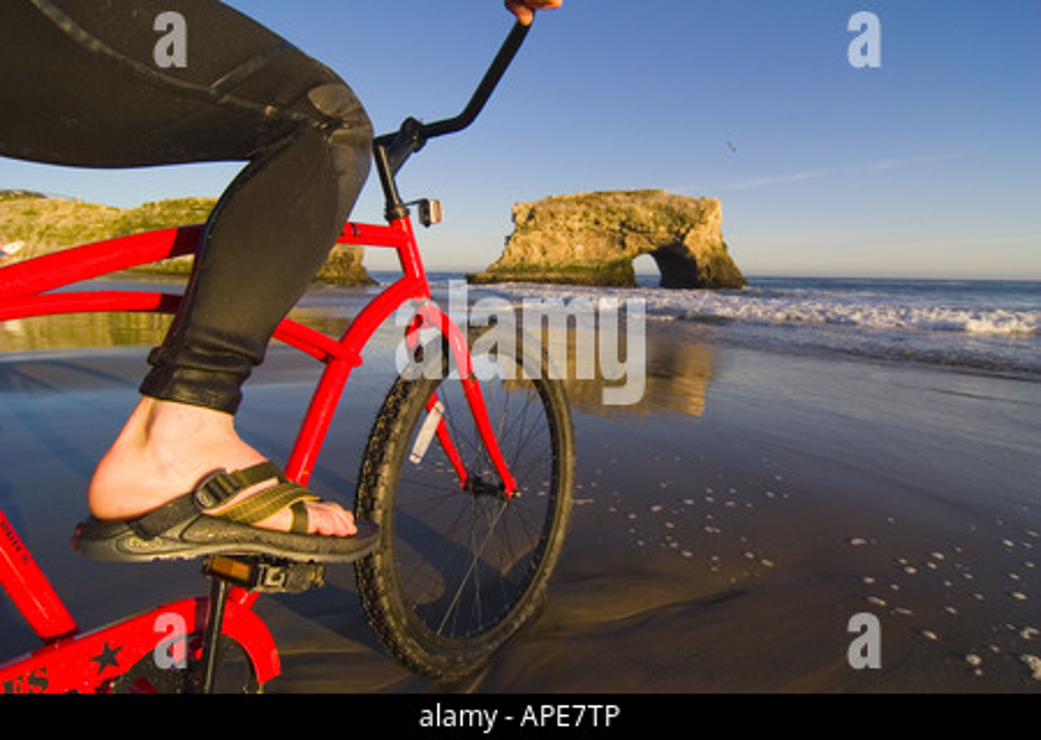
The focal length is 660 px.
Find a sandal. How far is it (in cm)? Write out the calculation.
Location: (225, 526)
Endpoints: (75, 533), (375, 526)
Apparent size = √((375 − 75)² + (533 − 526)²) = 300 px
Actual size ≈ 27.5 cm
Distance from the camera = focal length × actual size ÷ apparent size = 660 × 27.5 ÷ 300 = 60.5 cm
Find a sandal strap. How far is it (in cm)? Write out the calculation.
Location: (225, 493)
Endpoints: (128, 523), (313, 493)
Apparent size = √((313 − 128)² + (523 − 493)²) = 187 px
Actual size ≈ 17.4 cm
Distance from the camera = focal length × actual size ÷ apparent size = 660 × 17.4 ÷ 187 = 61.4 cm
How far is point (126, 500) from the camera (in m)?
0.596
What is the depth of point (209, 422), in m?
0.614
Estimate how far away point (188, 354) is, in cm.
58.6
